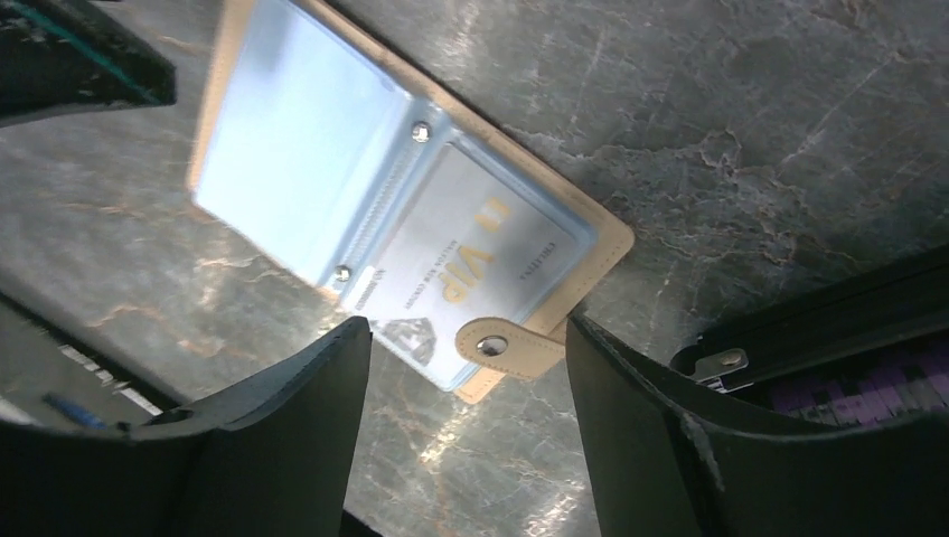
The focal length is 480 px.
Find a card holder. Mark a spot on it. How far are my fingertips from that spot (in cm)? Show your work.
Where the fingertips would meet: pixel (468, 326), depth ≈ 14.9 cm
Card holder: pixel (374, 185), depth ≈ 17.1 cm
Forward = object depth - fingertip depth = 17.1 - 14.9 = 2.2 cm
Right of the fingertips ≈ -3.3 cm
Down from the fingertips ≈ -4.7 cm
Straight-line distance = √(forward² + right² + down²) = √(2.2² + (-3.3)² + (-4.7)²) = 6.1 cm
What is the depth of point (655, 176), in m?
0.148
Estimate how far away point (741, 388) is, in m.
0.131
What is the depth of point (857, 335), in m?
0.117
